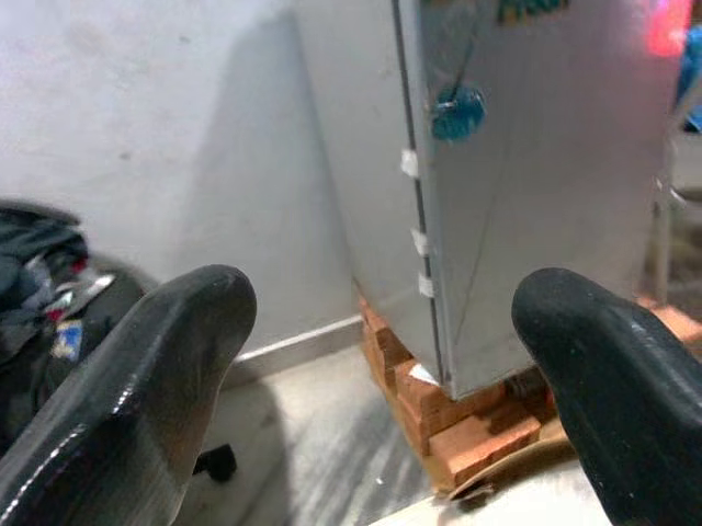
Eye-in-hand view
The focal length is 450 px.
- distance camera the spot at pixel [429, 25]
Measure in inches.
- about 17.9 in
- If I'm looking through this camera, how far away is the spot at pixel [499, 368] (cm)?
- about 76.7 cm
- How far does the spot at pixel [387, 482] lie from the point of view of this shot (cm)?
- about 89.7 cm
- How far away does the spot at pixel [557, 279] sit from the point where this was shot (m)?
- about 0.090 m
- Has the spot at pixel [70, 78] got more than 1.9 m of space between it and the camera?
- no
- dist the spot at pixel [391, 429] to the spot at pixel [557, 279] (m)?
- about 0.981 m
